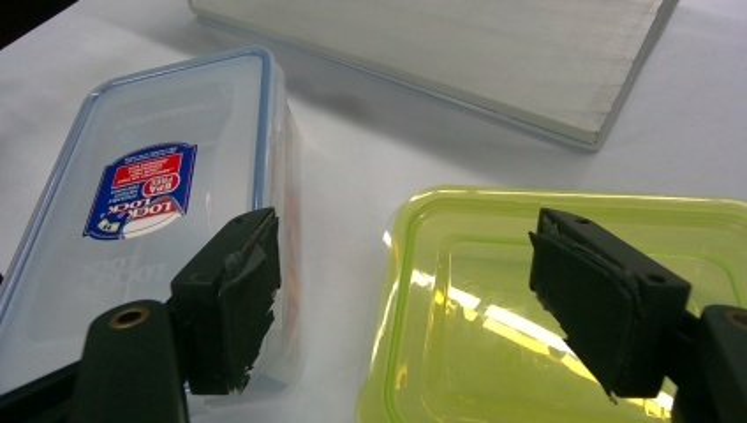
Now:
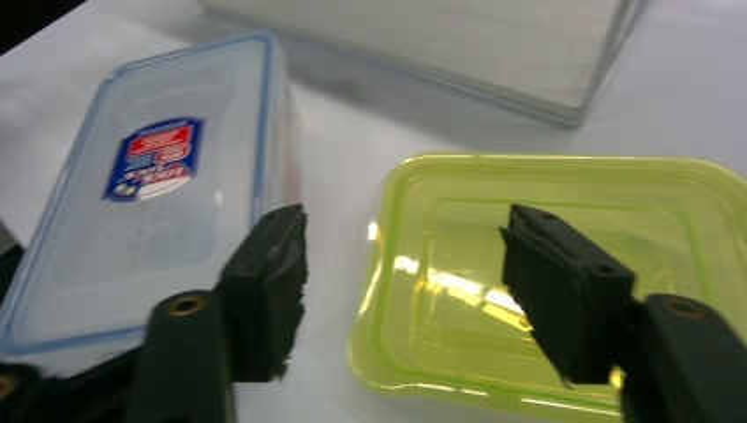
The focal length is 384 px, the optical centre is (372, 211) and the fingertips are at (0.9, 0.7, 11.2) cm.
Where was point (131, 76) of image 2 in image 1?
[117, 94]
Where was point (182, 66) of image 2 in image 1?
[173, 83]
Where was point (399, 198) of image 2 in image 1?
[411, 235]
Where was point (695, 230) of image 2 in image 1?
[737, 277]
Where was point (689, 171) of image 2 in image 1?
[730, 214]
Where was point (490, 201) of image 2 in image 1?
[511, 240]
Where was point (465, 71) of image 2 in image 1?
[476, 90]
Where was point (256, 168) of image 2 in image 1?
[253, 204]
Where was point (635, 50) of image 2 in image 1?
[654, 68]
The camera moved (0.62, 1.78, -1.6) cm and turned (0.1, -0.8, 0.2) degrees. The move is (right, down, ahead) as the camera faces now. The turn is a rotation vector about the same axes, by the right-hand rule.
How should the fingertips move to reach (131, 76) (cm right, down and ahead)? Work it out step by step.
Same point in image 1: (117, 94)
Lens distortion: small
Without the rotation = (117, 94) rotated by (-0.1, 0.8, -0.2) degrees = (124, 97)
Shift in y = 97 - 76 = 21 px
Pixels from centre = 97 - 211 = -114 px
Depth = (focal length * move down - pixels from centre * move ahead) / shift = (384 * 1.78 - (-114) * (-1.6)) / 21 = (683.52 - 182.4) / 21 = 501.12 / 21 = 23.9 cm
Right of the camera ≈ -15.2 cm
Down from the camera ≈ -8.5 cm
Offset = (right, down, depth) - fingertips = (-15.2, -8.5, 23.9) - (0.9, 0.7, 11.2) = (-16.1, -9.2, 12.7) cm
Between the fingers? no
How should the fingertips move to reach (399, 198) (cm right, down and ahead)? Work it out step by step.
Same point in image 1: (411, 235)
Lens distortion: small
Without the rotation = (411, 235) rotated by (-0.1, 0.8, -0.2) degrees = (417, 236)
Shift in y = 236 - 198 = 38 px
Pixels from centre = 236 - 211 = 25 px
Depth = (focal length * move down - pixels from centre * move ahead) / shift = (384 * 1.78 - 25 * (-1.6)) / 38 = (683.52 - (-40)) / 38 = 723.52 / 38 = 19.0 cm
Right of the camera = (x - centre x) * depth / focal length = (399 - 372) * 19.0 / 384 = 1.3 cm
Down from the camera = (y - centre y) * depth / focal length = (198 - 211) * 19.0 / 384 = -0.6 cm
Offset = (right, down, depth) - fingertips = (1.3, -0.6, 19.0) - (0.9, 0.7, 11.2) = (0.4, -1.3, 7.8) cm
Between the fingers? no
